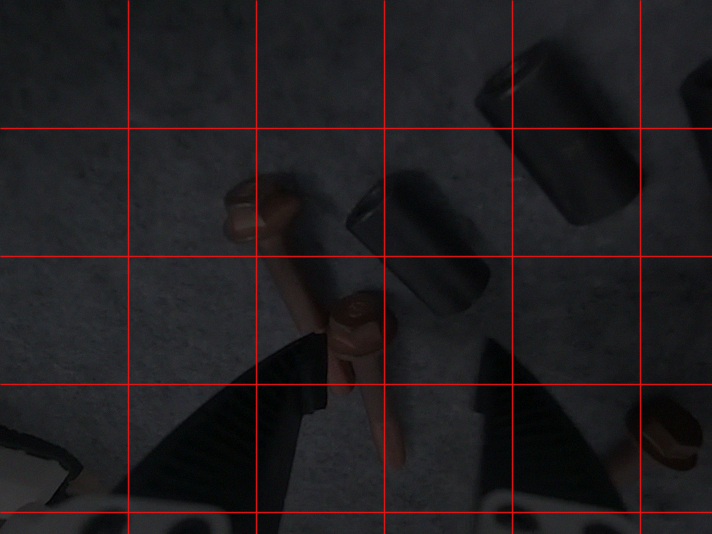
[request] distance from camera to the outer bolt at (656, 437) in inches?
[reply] 5.5 inches from the camera.
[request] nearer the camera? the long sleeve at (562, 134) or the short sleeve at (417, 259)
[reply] The long sleeve is closest.
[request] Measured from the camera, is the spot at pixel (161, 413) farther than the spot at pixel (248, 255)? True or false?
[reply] True
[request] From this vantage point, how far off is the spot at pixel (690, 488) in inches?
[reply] Its depth is about 6.6 inches.
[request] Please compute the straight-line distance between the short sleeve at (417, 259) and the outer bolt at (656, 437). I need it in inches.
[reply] Around 3.4 inches.
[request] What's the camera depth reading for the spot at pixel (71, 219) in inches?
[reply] 5.8 inches from the camera.
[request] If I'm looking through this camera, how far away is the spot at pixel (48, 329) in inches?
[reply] I'd say 7.0 inches.
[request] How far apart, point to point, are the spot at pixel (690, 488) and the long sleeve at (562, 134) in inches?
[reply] roughly 5.6 inches
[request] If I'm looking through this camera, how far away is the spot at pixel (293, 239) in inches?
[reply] Close to 5.4 inches.
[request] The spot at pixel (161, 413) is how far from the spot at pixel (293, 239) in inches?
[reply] Somewhere around 4.1 inches.
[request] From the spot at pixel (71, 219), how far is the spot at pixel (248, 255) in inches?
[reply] Approximately 2.1 inches.
